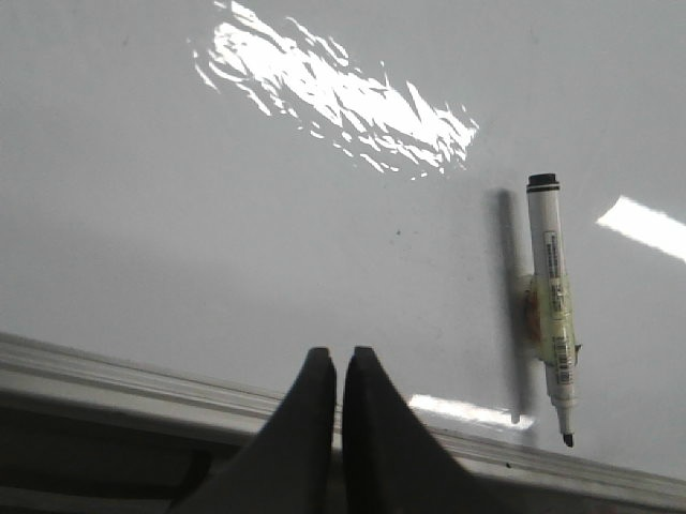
By my estimate, the spot at pixel (472, 140) is 266 millimeters from the camera.
From the viewpoint of this photo, the spot at pixel (163, 180) is 204 millimeters away.
Of the spot at pixel (30, 221) and the spot at pixel (466, 215), the one sitting further away is the spot at pixel (466, 215).
From the lens, the spot at pixel (638, 240) is about 317 millimeters away.
The spot at pixel (457, 474) is at a depth of 70 millimeters.
